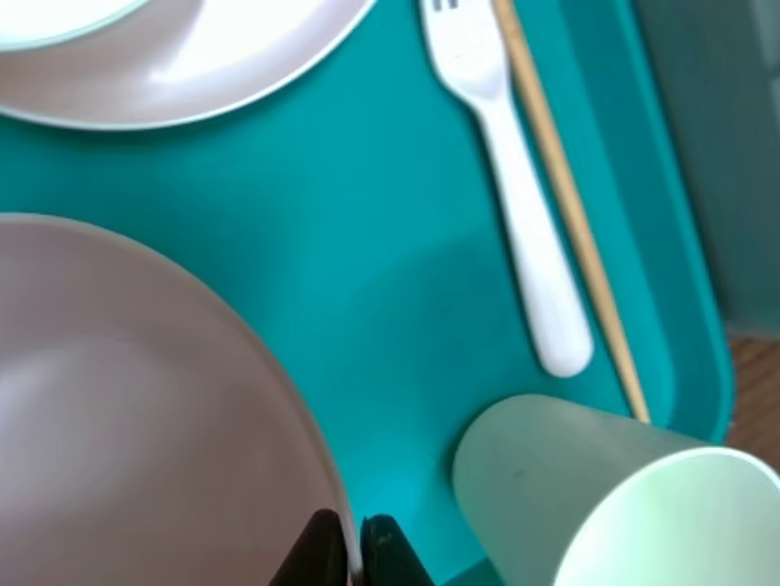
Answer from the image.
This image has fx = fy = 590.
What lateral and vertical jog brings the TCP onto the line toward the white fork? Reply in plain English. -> 0.037 m to the right and 0.074 m up, then it's aligned.
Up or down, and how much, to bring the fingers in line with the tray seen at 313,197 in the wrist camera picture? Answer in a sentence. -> Nudge it 0.025 m up.
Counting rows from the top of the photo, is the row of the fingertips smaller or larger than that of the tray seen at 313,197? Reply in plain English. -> The row number is larger for the fingertips.
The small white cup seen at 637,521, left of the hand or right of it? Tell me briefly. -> Right, I think.
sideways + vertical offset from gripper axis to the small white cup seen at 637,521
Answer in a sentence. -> The sideways and vertical offset from the gripper's axis to the small white cup seen at 637,521 is 0.097 m to the right and 0.075 m down.
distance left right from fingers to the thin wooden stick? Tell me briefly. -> 0.062 m to the right, more or less.
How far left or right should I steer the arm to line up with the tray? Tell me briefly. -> Roughly 0.013 m to the left.
